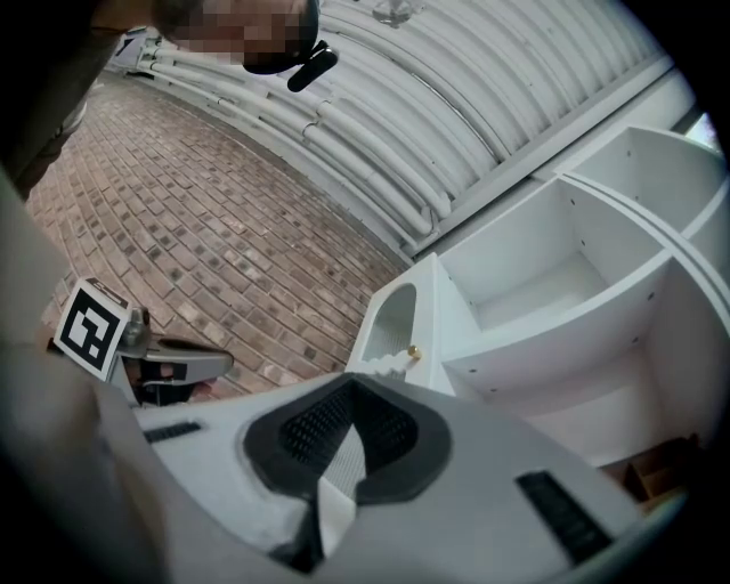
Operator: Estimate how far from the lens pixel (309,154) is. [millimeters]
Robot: approximately 854 mm
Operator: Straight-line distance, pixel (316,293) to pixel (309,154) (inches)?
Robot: approximately 33.9 in
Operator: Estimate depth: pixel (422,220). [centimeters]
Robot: approximately 96.0 cm
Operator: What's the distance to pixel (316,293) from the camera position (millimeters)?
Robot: approximately 675 mm
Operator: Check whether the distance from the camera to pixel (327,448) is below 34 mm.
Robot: no
